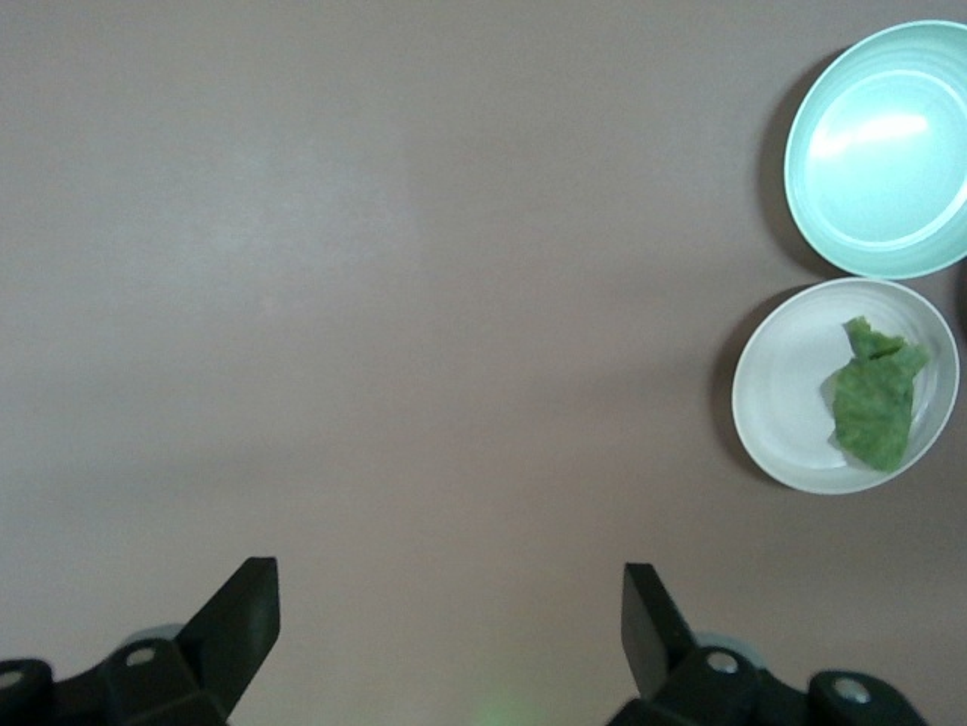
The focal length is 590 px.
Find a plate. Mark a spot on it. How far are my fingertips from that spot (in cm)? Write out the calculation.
Where the fingertips would meet: pixel (451, 591), depth ≈ 16.4 cm
Plate: pixel (797, 348), depth ≈ 53.2 cm
Forward = object depth − fingertip depth = 53.2 − 16.4 = 36.8 cm
Right of the fingertips ≈ 29.2 cm
Down from the fingertips ≈ -8.1 cm
Straight-line distance = √(forward² + right² + down²) = √(36.8² + 29.2² + (-8.1)²) = 47.7 cm
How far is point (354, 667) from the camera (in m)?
0.62
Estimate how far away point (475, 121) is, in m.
0.50
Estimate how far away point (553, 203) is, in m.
0.51
